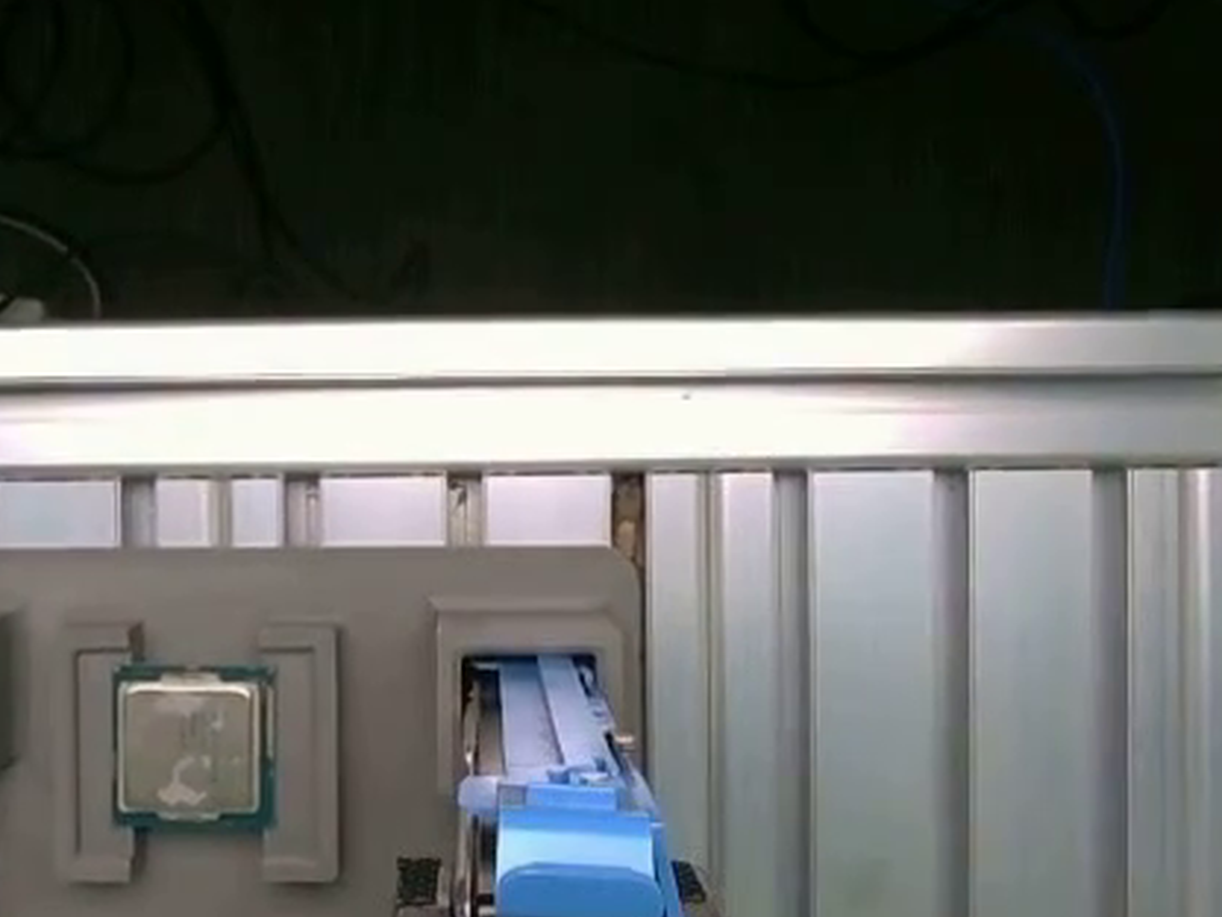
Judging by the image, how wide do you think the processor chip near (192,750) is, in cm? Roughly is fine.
4
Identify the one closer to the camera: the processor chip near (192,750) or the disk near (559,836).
disk
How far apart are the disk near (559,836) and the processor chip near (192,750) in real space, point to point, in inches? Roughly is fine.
6
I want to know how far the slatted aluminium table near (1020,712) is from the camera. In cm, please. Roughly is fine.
29
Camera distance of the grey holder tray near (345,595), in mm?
277
